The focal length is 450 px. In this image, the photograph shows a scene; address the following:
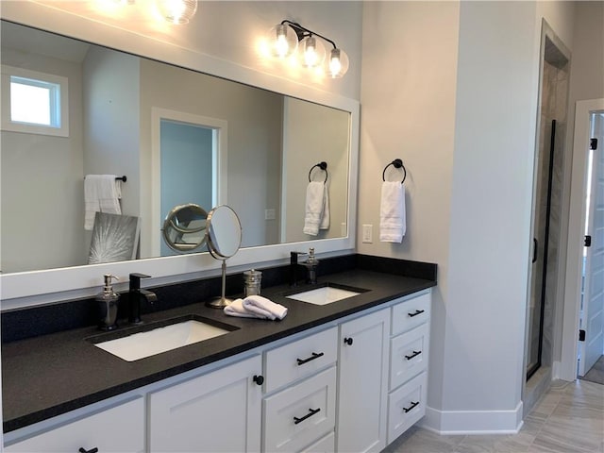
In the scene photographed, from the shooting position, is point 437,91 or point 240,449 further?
point 437,91

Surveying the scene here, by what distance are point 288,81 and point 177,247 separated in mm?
1047

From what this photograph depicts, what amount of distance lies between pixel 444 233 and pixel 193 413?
169 cm

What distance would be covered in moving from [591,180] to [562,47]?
971 millimetres

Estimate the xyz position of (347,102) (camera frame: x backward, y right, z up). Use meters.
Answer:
(-2.71, 0.28, 0.75)

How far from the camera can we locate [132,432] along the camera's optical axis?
1.17 m

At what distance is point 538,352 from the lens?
10.7ft

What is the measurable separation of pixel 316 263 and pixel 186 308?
794mm

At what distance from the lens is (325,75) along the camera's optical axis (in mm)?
2516

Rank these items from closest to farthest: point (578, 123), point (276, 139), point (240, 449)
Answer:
point (240, 449) < point (276, 139) < point (578, 123)

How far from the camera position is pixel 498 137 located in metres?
2.47

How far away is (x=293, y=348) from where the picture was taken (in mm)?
1645

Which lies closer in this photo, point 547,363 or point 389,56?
point 389,56

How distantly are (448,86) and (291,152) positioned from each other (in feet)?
3.06

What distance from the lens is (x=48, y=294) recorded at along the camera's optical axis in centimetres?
149

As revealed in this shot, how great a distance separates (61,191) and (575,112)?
3.31m

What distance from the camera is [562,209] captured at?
324cm

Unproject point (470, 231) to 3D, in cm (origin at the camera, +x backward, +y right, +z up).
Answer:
(-249, 94, -3)

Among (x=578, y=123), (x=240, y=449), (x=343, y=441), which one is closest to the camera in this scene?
(x=240, y=449)

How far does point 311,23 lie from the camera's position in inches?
95.7

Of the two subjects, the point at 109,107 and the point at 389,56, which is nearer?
the point at 109,107

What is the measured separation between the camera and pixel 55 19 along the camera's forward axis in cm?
145

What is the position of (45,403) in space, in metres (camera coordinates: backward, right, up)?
(-1.00, -0.57, -0.40)
